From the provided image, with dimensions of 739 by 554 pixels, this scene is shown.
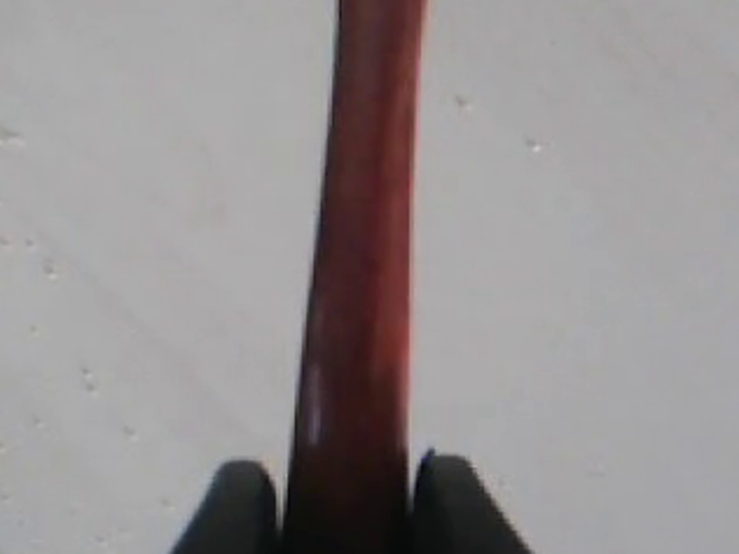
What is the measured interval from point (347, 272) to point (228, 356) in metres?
0.160

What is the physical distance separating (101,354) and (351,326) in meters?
0.176

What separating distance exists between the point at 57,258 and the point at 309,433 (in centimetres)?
17.3

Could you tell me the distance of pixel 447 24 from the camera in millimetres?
233

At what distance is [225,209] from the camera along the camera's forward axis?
0.258 metres

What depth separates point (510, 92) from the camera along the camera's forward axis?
23.5cm

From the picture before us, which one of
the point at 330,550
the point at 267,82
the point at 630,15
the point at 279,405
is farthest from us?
the point at 279,405

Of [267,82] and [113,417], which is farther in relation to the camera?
[113,417]

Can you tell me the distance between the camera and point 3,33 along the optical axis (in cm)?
25.6

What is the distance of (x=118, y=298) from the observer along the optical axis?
27.2 centimetres

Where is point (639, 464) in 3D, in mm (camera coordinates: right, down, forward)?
(59, 41, 255)

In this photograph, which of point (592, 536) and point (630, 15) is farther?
point (592, 536)

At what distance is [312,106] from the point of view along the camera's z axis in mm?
245

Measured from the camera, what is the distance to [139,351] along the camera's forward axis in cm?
27.6

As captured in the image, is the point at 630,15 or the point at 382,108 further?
the point at 630,15

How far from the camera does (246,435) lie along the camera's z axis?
27.7 centimetres

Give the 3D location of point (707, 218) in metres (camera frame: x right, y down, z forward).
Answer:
(0.068, -0.012, 0.235)

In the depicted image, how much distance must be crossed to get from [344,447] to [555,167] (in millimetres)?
136

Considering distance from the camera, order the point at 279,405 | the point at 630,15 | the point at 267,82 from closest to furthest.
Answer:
the point at 630,15
the point at 267,82
the point at 279,405

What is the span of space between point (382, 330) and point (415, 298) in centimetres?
13.9

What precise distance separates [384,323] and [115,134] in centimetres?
15.9

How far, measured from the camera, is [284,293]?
26.2cm

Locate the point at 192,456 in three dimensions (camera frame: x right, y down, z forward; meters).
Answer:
(-0.043, 0.044, 0.282)
